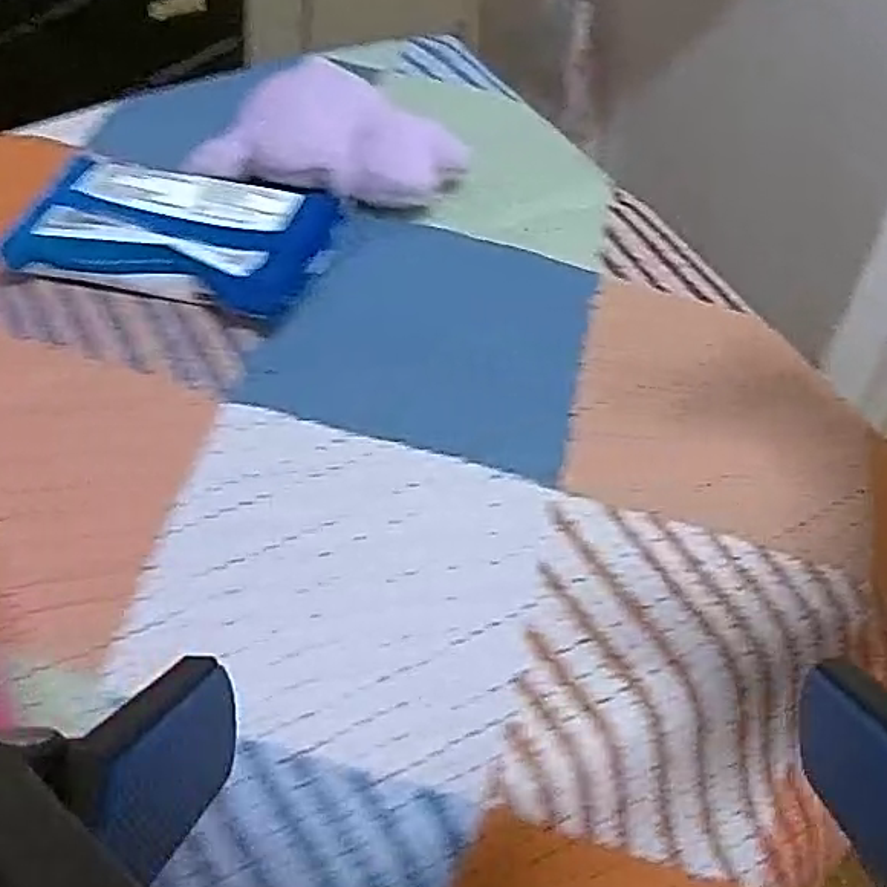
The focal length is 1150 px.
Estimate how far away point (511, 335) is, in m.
0.444
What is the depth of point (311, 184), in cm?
47.6
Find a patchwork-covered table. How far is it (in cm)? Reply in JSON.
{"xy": [464, 508], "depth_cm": 38.7}
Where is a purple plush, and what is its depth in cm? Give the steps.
Location: (341, 133)
Endpoints: (237, 110), (467, 155)
Apparent size = √((467 − 237)² + (155 − 110)²) = 234 px
Physical size ≈ 10.2 cm
Distance = focal length × physical size / apparent size = 1150 × 10.2 / 234 = 50.1 cm
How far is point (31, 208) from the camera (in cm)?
43.2
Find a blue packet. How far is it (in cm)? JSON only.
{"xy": [173, 233], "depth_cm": 43.2}
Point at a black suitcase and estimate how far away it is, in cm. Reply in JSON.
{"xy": [51, 3], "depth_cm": 88.6}
